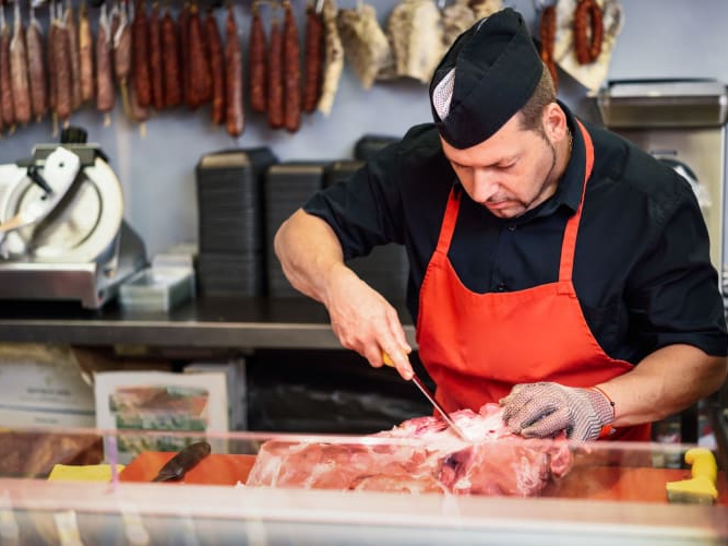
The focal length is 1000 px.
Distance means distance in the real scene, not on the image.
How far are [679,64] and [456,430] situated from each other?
259 centimetres

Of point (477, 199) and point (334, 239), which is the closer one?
point (477, 199)

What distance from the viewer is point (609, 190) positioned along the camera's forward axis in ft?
6.81

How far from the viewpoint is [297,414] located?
3.90m

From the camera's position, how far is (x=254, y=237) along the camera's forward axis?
3.87m

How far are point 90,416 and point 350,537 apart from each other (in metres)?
2.92

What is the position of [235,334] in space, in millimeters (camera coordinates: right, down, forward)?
(-447, 214, 3456)

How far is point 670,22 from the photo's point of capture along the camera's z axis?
12.7ft

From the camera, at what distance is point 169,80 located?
401cm

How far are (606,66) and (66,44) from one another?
2153mm

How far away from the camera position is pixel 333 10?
12.9 ft

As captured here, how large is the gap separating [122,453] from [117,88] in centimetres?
305

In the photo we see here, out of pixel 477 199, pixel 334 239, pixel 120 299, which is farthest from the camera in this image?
pixel 120 299

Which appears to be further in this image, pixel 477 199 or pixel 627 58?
pixel 627 58

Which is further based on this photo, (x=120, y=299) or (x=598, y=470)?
(x=120, y=299)

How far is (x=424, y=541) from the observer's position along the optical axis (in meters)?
1.12

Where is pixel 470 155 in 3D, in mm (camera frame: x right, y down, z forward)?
(203, -222, 1886)

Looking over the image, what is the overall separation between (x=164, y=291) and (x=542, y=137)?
6.83 feet

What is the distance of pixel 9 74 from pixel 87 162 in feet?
2.77

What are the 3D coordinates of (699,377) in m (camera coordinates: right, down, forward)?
(0.67, 0.21, 2.00)

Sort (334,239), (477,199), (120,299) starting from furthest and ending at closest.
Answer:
(120,299), (334,239), (477,199)

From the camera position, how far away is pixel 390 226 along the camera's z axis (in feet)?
7.95

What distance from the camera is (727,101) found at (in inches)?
138
